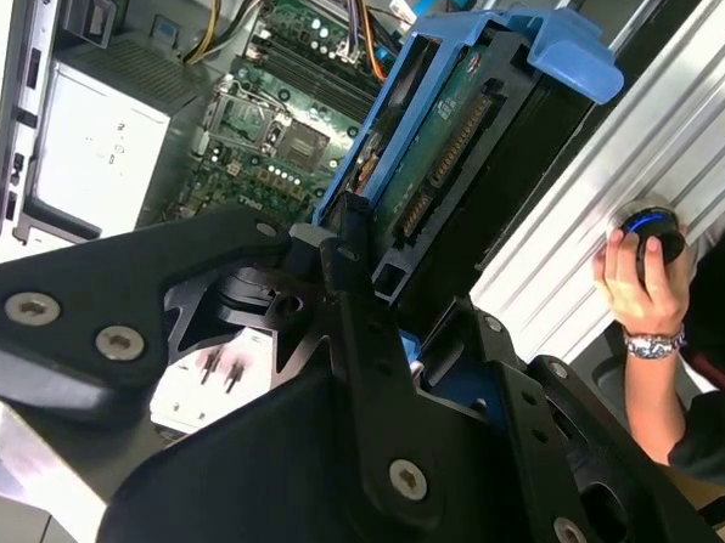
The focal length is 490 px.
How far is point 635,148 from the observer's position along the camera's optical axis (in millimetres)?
504

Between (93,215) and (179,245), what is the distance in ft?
1.108

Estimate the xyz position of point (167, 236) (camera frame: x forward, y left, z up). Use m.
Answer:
(0.092, 0.037, 0.007)

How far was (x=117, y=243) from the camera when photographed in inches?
3.30

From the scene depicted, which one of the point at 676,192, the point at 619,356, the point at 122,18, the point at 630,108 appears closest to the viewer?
the point at 122,18

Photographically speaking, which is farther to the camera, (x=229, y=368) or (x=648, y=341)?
(x=229, y=368)

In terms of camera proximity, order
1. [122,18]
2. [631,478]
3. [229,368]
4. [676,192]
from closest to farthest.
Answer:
[631,478] < [122,18] < [676,192] < [229,368]

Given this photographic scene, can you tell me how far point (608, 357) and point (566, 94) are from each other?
2.367 ft

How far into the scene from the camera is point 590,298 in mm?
607

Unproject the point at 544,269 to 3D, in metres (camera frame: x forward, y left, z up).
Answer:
(0.585, -0.221, 0.003)

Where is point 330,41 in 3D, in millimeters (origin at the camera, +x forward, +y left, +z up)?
(429, 29, 206)

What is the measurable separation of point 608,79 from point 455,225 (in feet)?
0.156

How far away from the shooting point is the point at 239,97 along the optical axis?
18.02 inches

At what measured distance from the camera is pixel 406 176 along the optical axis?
13.8 centimetres

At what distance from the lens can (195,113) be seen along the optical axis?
0.409 m

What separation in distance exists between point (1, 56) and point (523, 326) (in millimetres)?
588

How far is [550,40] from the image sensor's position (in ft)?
0.337

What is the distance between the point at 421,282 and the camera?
0.133 metres

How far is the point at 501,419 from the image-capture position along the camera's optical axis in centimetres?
8.8

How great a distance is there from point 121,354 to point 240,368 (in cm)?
62.6

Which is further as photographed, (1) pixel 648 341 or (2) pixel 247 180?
(1) pixel 648 341

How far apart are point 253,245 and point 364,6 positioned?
33.7cm

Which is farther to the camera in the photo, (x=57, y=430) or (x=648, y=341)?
(x=648, y=341)
